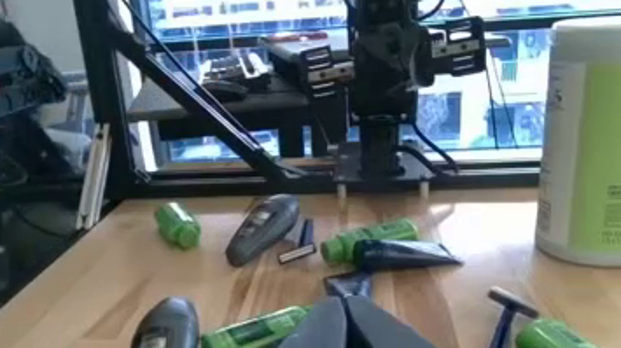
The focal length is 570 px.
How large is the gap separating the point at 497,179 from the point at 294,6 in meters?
2.88

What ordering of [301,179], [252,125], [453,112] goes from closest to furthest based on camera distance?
[301,179] → [252,125] → [453,112]

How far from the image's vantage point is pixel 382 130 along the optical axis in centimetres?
73.8

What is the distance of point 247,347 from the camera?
0.39 meters

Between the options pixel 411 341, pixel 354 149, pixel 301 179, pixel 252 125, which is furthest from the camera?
pixel 252 125

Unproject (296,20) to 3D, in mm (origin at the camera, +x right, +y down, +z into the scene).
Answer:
(-85, -908, 3433)

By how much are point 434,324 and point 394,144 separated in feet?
1.14

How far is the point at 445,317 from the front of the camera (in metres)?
0.45

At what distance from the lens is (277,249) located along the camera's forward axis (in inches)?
23.15

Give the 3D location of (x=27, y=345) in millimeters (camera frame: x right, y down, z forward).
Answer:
(-225, 136, 432)

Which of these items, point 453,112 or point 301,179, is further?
point 453,112

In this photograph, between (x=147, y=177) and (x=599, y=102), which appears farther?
(x=147, y=177)

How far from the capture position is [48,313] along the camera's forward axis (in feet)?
1.57

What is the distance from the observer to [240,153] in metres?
0.75

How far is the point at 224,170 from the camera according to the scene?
818 mm

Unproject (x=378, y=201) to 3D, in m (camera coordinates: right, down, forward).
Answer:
(0.085, 0.036, 0.708)

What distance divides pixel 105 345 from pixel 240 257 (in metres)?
0.16

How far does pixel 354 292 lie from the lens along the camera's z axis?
0.48m

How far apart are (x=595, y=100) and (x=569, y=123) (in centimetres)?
2.9

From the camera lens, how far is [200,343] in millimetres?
395

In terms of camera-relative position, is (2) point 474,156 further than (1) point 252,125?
No

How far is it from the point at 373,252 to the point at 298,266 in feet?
0.25

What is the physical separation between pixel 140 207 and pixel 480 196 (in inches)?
17.18
